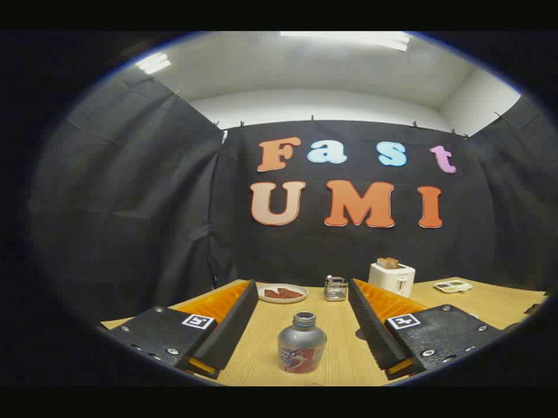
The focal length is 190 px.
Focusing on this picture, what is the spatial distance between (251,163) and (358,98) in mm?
1160

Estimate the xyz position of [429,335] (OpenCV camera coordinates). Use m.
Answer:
(0.059, 0.059, 0.040)

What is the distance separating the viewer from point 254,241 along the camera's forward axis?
1036 millimetres

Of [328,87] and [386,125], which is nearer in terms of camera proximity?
[386,125]

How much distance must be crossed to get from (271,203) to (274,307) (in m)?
0.643

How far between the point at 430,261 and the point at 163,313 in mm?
1048

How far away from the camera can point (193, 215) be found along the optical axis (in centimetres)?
100.5

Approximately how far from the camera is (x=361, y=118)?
1.222m

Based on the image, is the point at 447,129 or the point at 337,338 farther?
the point at 447,129

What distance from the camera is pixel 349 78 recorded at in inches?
49.85

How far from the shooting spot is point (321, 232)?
3.020ft

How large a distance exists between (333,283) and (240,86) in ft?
6.942

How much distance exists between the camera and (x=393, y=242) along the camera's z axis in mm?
786

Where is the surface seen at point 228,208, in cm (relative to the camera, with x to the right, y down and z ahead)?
(-30.6, -0.8, 111.3)

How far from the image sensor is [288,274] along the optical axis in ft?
3.060

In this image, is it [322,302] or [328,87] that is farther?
[328,87]

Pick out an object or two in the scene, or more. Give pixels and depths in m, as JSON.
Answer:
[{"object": "uncapped bottle", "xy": [301, 350], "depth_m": 0.190}]

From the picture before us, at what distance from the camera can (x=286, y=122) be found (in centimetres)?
114.4
